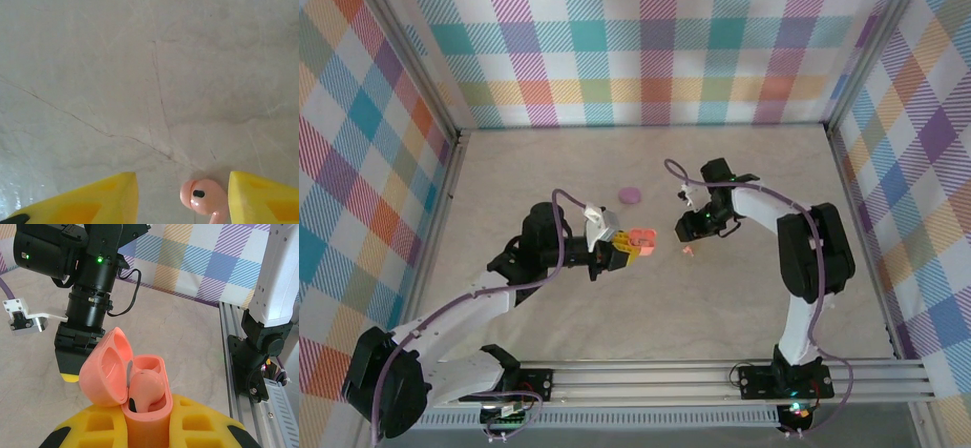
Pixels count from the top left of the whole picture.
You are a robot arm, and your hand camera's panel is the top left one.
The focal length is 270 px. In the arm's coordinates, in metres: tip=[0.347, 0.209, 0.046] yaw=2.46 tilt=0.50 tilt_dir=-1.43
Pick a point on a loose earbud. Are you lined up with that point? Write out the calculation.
Loose earbud: pixel (199, 196)
Going straight down, the gripper lands at: (208, 152)
Error right in the picture ≈ -0.004 m
Error up in the picture ≈ -0.022 m
Picture right, in the arm's axes = (cos(yaw), sin(yaw)) = (cos(2.46), sin(2.46)) = (-0.777, 0.630)
Picture up, in the arm's axes = (-sin(yaw), cos(yaw)) = (-0.630, -0.777)
Move = error right · picture right + error up · picture up = -0.004 · (-0.777, 0.630) + (-0.022) · (-0.630, -0.777) = (0.017, 0.015) m
New position = tip + move = (0.347, 0.209) + (0.017, 0.015) = (0.364, 0.224) m
Length of the move = √(0.017² + 0.015²) = 0.023 m
Lined up (within 0.02 m)? 0.023 ≥ 0.02, so no
